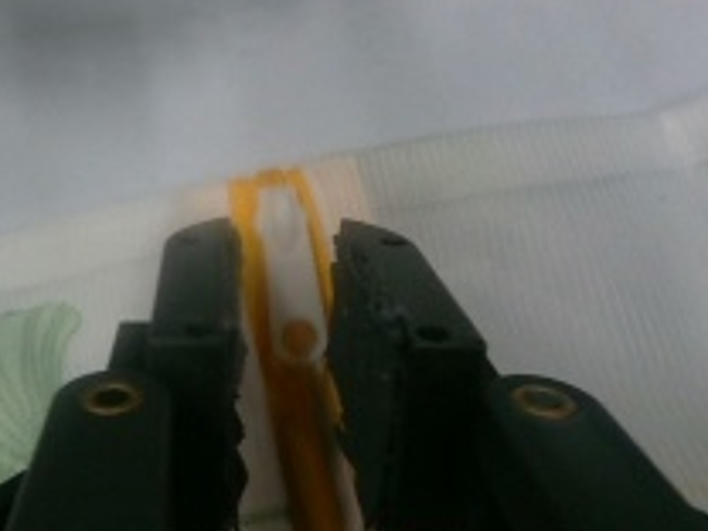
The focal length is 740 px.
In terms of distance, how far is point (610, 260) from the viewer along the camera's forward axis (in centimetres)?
11.7

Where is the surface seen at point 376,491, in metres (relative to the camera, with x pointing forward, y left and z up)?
(0.077, -0.002, -0.023)

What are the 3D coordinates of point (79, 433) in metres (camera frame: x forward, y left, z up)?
(0.059, 0.023, -0.014)

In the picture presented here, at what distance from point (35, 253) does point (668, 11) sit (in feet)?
0.417

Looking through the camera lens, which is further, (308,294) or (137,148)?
(137,148)

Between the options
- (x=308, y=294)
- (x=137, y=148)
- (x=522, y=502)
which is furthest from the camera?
(x=137, y=148)

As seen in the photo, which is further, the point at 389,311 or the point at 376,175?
the point at 376,175

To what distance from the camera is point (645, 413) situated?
0.103m

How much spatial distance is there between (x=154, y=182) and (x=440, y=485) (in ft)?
0.240

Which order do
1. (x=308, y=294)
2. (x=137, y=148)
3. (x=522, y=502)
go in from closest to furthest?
1. (x=522, y=502)
2. (x=308, y=294)
3. (x=137, y=148)

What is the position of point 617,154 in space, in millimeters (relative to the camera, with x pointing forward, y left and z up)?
(139, -45, 19)

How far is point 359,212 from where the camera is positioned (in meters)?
0.113

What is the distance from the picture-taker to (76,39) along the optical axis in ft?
0.457

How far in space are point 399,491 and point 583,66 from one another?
101mm

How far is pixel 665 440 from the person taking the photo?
10.2cm

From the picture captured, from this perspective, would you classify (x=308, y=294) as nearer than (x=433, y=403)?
No

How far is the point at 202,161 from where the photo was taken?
12.6cm

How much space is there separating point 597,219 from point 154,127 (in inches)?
3.07

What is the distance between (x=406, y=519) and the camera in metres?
0.076

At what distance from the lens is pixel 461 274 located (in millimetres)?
110

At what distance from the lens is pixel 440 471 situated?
0.075m

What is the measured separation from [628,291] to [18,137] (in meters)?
0.105

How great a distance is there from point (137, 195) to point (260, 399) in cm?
4.4
